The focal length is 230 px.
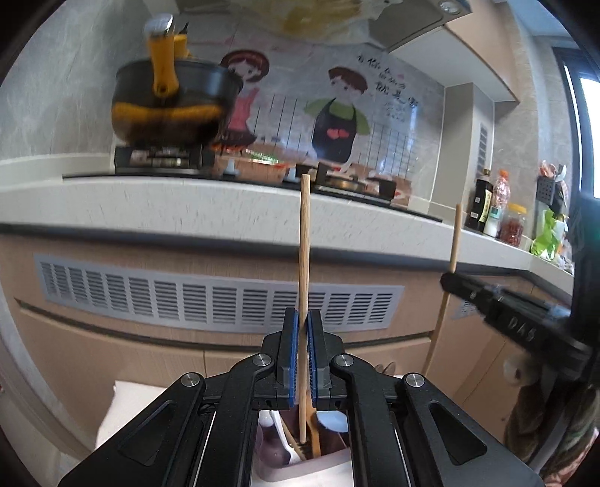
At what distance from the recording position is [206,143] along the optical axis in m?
0.43

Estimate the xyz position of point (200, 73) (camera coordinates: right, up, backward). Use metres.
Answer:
(-0.178, 0.319, -0.287)

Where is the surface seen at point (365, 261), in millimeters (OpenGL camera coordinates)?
(85, -11, -295)

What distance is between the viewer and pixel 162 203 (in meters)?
0.19

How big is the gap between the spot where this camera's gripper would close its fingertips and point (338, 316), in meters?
0.20

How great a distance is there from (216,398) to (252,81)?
86.7cm

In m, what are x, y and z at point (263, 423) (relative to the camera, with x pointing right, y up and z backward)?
(-0.040, -0.181, -0.195)

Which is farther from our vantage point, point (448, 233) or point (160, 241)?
point (448, 233)

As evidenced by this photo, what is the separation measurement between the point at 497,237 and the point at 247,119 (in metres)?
1.04

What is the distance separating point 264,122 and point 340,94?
0.31 meters

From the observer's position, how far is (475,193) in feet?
2.35

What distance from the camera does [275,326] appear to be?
11.62 inches

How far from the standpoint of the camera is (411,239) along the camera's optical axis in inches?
10.73

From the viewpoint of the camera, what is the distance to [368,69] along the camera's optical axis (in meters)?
0.68

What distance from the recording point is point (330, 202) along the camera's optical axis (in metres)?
0.23

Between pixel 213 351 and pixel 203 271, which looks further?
pixel 213 351

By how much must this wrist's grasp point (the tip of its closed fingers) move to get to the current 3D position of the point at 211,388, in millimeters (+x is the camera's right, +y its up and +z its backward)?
(-31, -12, 65)

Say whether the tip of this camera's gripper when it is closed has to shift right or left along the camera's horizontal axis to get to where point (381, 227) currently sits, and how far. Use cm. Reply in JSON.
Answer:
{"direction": "right", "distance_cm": 9.4}

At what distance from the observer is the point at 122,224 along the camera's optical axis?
0.594ft

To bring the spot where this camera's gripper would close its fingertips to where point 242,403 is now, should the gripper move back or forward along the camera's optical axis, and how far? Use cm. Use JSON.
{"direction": "back", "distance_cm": 7.7}

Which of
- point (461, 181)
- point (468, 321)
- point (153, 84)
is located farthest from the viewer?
point (461, 181)

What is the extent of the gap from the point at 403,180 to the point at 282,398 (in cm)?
100.3

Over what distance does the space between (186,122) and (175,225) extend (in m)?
0.26

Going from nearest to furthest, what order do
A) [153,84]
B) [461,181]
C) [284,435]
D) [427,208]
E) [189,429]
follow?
1. [189,429]
2. [284,435]
3. [153,84]
4. [461,181]
5. [427,208]

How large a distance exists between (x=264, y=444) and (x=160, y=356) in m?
0.20

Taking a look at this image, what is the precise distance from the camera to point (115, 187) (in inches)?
6.57

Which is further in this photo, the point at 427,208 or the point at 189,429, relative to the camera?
the point at 427,208
